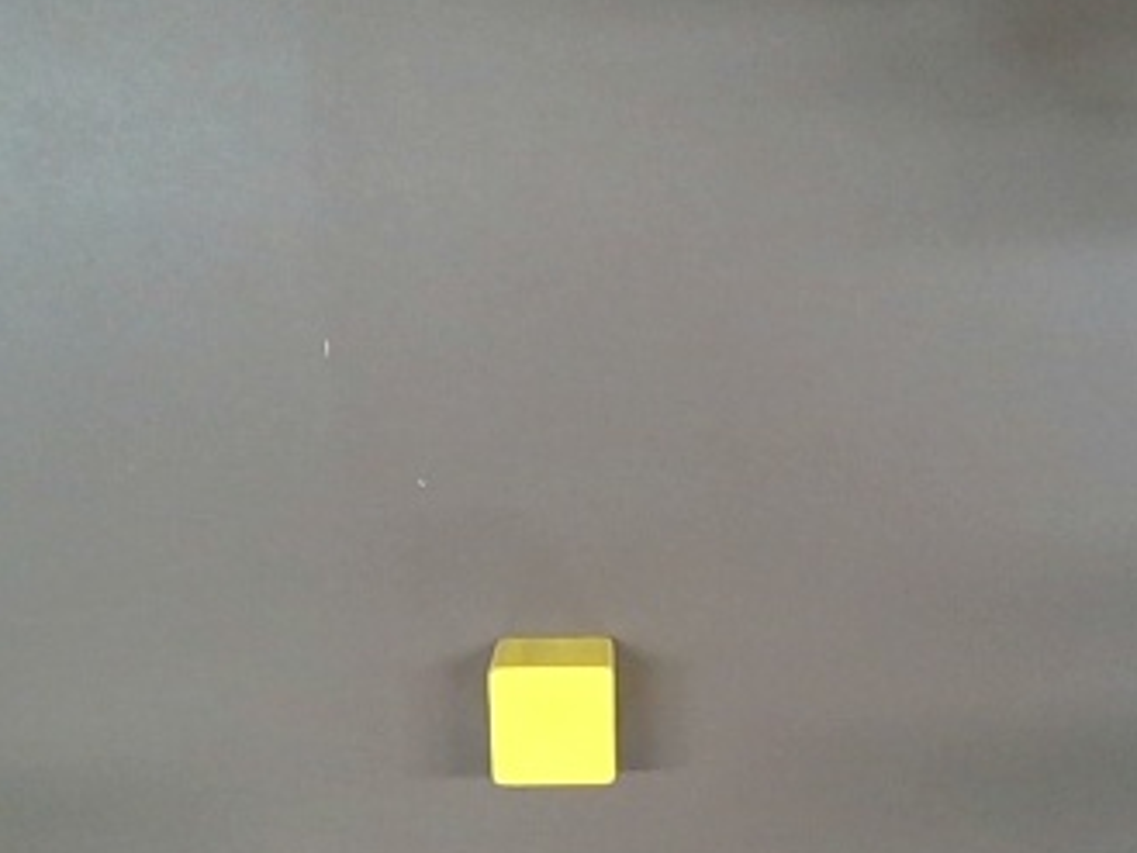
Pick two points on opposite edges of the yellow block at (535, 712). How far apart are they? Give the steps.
Actual span: about 4.8 cm
Endpoints: (492, 714), (613, 710)
Span in pixels = sqrt((613 - 492)^2 + (714 - 710)^2) = 121 px
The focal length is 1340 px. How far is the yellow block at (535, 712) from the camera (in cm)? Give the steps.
Depth = focal length * actual span / span in pixels = 1340 * 4.8 / 121 = 53.2 cm
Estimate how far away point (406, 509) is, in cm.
56.8
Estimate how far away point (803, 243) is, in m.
0.545
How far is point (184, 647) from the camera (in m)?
0.580
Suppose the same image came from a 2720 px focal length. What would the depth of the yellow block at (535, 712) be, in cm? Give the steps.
Depth = focal length * actual span / span in pixels = 2720 * 4.8 / 121 = 107.9 cm
